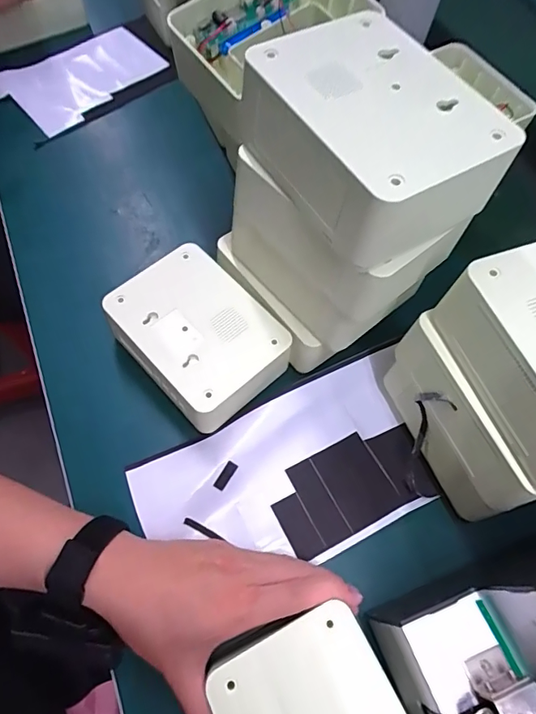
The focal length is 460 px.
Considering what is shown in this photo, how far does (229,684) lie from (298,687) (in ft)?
0.138

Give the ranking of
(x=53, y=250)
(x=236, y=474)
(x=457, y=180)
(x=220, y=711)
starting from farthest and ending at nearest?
(x=53, y=250)
(x=236, y=474)
(x=220, y=711)
(x=457, y=180)

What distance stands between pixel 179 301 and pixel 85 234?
0.630ft

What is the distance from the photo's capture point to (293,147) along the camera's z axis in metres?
0.266

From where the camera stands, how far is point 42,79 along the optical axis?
0.604m

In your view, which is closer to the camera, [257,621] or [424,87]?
[424,87]

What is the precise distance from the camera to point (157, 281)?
1.293 ft

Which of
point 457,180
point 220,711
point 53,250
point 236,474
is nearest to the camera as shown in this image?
point 457,180

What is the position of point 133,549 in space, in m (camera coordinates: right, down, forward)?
(-0.091, 0.131, 0.306)

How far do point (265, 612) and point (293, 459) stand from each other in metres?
0.126

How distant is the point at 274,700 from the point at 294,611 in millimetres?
49

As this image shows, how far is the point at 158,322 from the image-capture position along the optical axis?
378 mm

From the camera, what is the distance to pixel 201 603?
28.5cm

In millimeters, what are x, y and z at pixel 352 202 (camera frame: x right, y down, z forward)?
(45, -82, 248)

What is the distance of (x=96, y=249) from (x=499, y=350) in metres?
0.407

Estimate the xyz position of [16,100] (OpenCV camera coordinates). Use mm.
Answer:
(-311, -318, 558)

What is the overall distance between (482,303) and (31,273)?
45.2 cm

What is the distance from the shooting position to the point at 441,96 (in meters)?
0.263

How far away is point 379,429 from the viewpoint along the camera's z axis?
409 mm

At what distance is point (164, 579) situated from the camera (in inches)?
11.40

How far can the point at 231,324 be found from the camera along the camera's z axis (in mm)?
382

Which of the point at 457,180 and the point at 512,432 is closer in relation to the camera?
the point at 457,180

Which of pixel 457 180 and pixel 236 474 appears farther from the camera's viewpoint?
pixel 236 474
